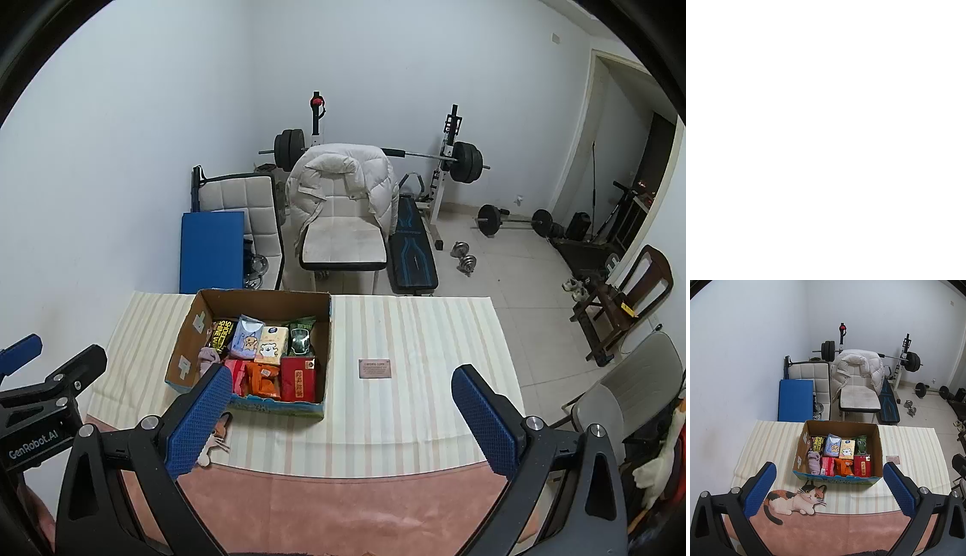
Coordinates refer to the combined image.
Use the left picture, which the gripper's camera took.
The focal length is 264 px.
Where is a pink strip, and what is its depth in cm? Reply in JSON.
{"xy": [343, 501], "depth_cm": 37.7}
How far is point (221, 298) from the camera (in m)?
0.589
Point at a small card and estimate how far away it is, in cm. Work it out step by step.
Position in the image: (375, 369)
Endpoints: (358, 369), (390, 369)
Size in pixels = 390 - 358 = 32 px
Physical size ≈ 7.3 cm
Distance from the camera = focal length · physical size / size in pixels = 264 · 7.3 / 32 = 60.2 cm
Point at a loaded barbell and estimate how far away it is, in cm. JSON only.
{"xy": [465, 163], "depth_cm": 151.5}
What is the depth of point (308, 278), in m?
1.627
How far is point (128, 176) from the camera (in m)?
0.579
